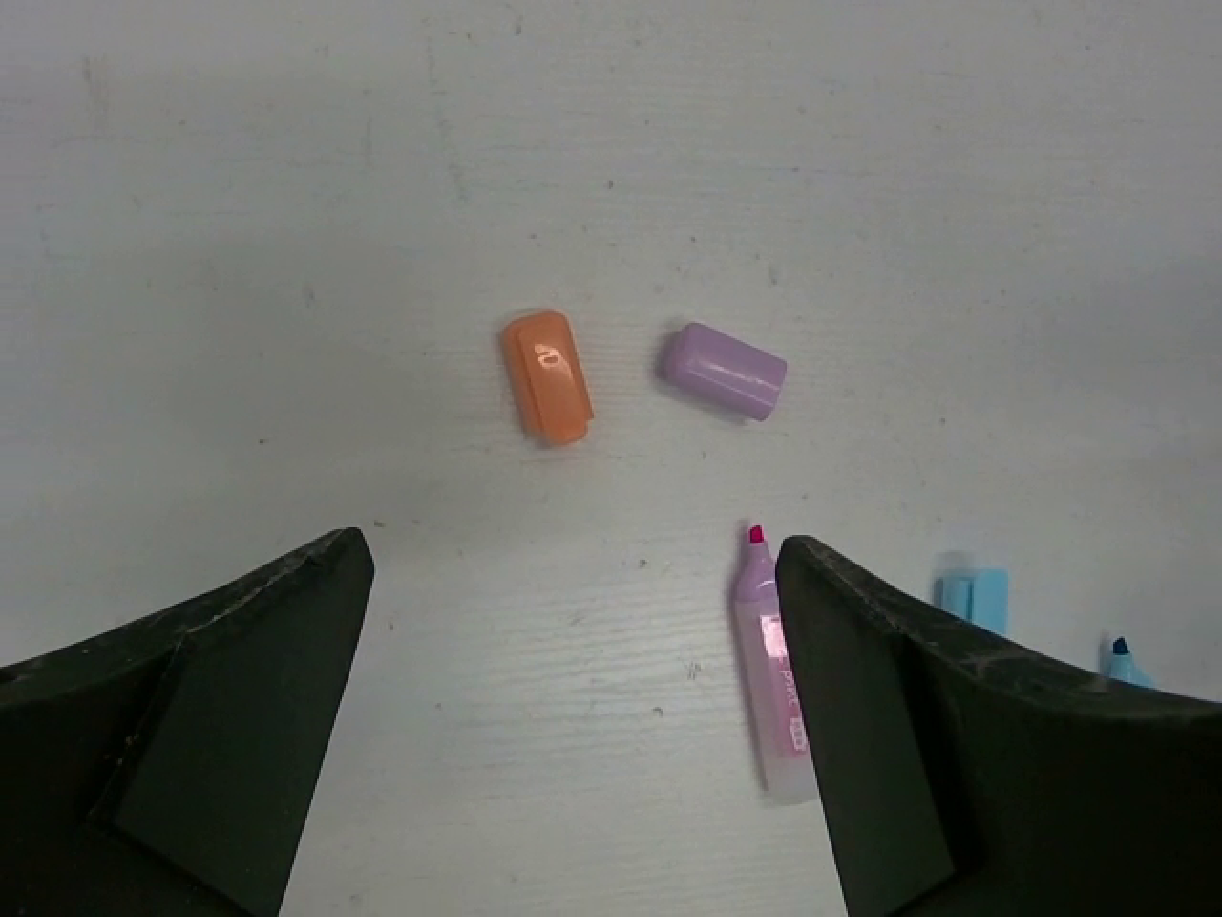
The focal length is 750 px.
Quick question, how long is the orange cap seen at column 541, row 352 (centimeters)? Somewhere around 4.4 centimeters.
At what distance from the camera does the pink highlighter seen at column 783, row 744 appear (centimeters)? 27.3 centimeters, roughly.
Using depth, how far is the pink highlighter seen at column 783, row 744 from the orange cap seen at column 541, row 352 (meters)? About 0.166 meters, straight-line.
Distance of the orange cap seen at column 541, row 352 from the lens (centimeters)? 25.2 centimeters.
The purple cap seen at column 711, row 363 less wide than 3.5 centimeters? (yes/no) yes
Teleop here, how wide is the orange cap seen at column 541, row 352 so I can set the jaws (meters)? Roughly 0.023 meters.
